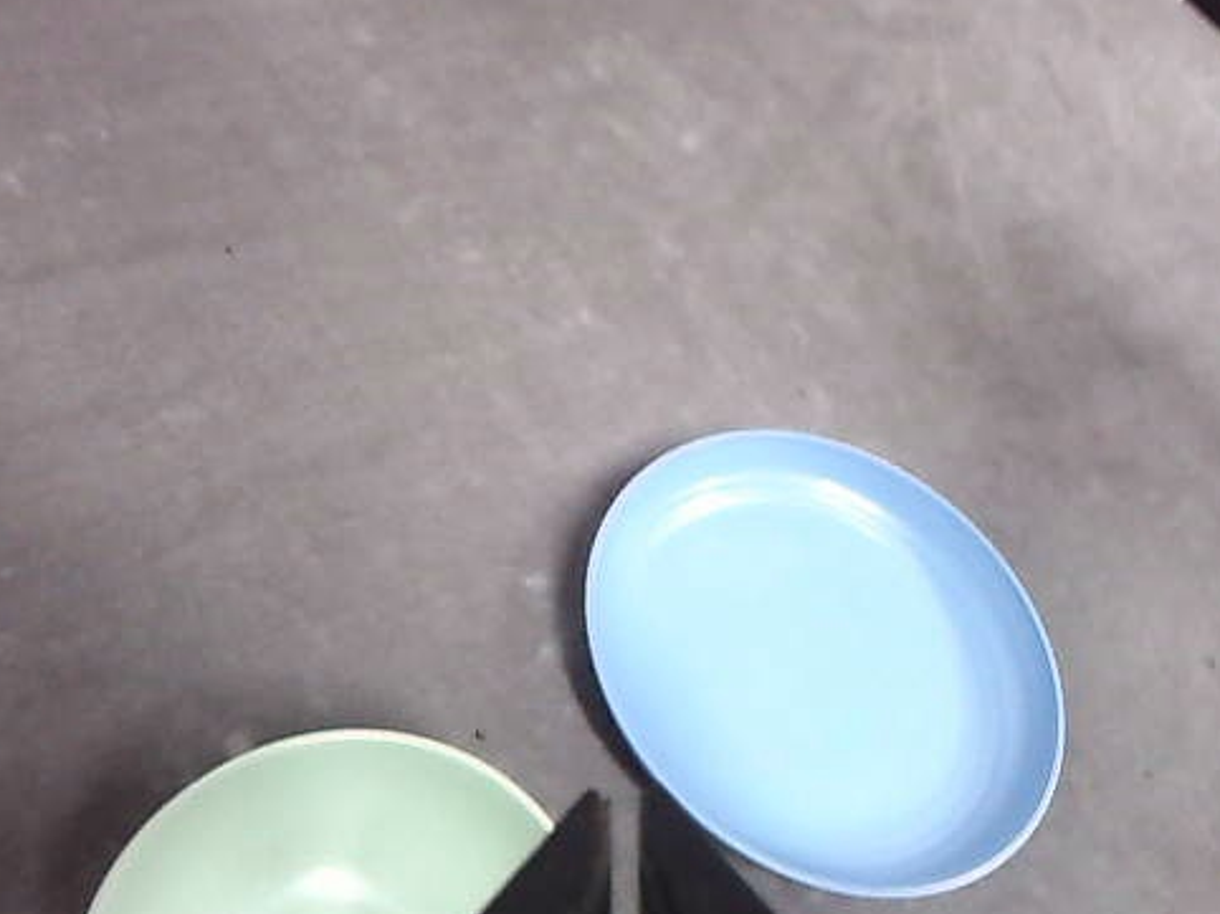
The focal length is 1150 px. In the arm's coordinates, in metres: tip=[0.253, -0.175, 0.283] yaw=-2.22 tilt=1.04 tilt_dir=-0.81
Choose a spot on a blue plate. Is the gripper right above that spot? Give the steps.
Blue plate: at (823, 654)
Spot straight below the gripper: below the picture
Offset right in the picture ≈ 0.148 m
Offset up in the picture ≈ 0.197 m
Picture right, in the arm's axes = (cos(yaw), sin(yaw)) = (cos(-2.22), sin(-2.22)) = (-0.605, -0.797)
Picture up, in the arm's axes = (-sin(yaw), cos(yaw)) = (0.797, -0.605)
Move = offset right × picture right + offset up × picture up = 0.148 × (-0.605, -0.797) + 0.197 × (0.797, -0.605) = (0.067, -0.237) m
Goal = tip + move = (0.253, -0.175) + (0.067, -0.237) = (0.320, -0.412) m
Distance to move = √(0.067² + (-0.237)²) = 0.246 m
Lined up (within 0.02 m)? 0.246 ≥ 0.02, so no
